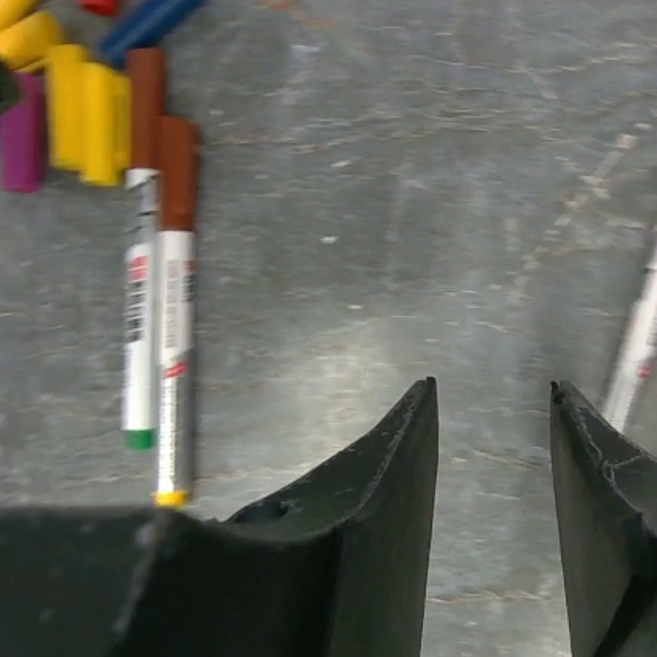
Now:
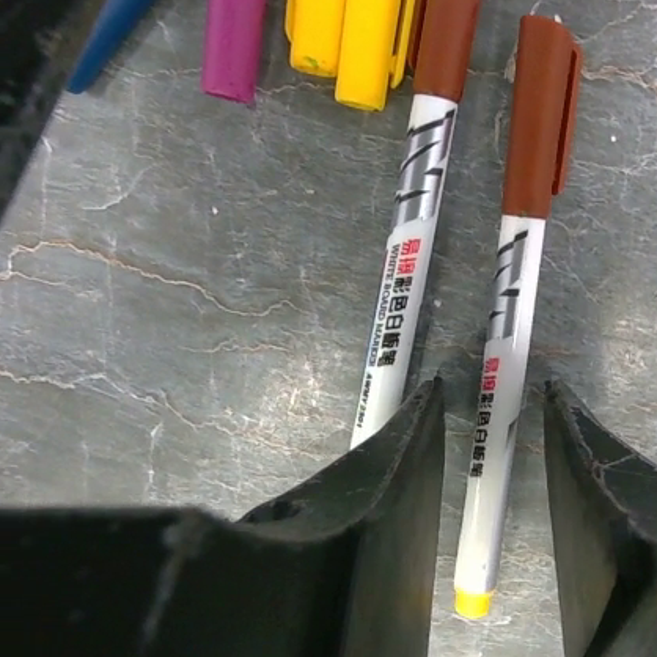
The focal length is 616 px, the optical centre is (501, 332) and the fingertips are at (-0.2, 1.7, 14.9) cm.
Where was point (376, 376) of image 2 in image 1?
[126, 350]
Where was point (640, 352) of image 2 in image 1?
[303, 311]
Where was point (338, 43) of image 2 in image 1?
[81, 148]
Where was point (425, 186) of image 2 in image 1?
[142, 223]
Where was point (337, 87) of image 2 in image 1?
[83, 174]
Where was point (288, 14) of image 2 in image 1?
[52, 137]
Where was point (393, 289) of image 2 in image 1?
[133, 290]
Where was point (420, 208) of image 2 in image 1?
[142, 236]
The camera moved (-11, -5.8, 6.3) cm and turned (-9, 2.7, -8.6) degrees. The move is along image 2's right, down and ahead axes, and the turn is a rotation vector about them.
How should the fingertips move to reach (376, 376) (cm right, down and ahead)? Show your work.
In image 1: (126, 350)
Lens distortion: small
Without the rotation = (126, 350) rotated by (9, -2.7, 8.6) degrees = (88, 191)
Disparity in x = 88 - 376 = -288 px
Pixels from centre = 88 - 501 = -413 px
Depth = (focal length * move right - pixels from centre * move ahead) / disparity = (616 * (-11) - (-413) * 6.3) / (-288) = (-6776 - (-2601.9)) / (-288) = -4174.1 / (-288) = 14.5 cm
Right of the camera = (x - centre x) * depth / focal length = (376 - 501) * 14.5 / 616 = -2.9 cm
Down from the camera = (y - centre y) * depth / focal length = (376 - 332) * 14.5 / 616 = 1.0 cm
From the fingertips = (right, down, depth) - fingertips = (-2.9, 1.0, 14.5) - (-0.2, 1.7, 14.9) = (-2.7, -0.7, -0.4) cm
Between the fingers? maybe
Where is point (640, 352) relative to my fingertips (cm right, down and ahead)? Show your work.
In image 1: (303, 311)
Lens distortion: small
Without the rotation = (303, 311) rotated by (9, -2.7, 8.6) degrees = (279, 179)
Disparity in x = 279 - 640 = -361 px
Pixels from centre = 279 - 501 = -222 px
Depth = (focal length * move right - pixels from centre * move ahead) / disparity = (616 * (-11) - (-222) * 6.3) / (-361) = (-6776 - (-1398.6)) / (-361) = -5377.4 / (-361) = 14.9 cm
Right of the camera = (x - centre x) * depth / focal length = (640 - 501) * 14.9 / 616 = 3.4 cm
Down from the camera = (y - centre y) * depth / focal length = (352 - 332) * 14.9 / 616 = 0.5 cm
From the fingertips = (right, down, depth) - fingertips = (3.4, 0.5, 14.9) - (-0.2, 1.7, 14.9) = (3.6, -1.2, 0.0) cm
Between the fingers? maybe
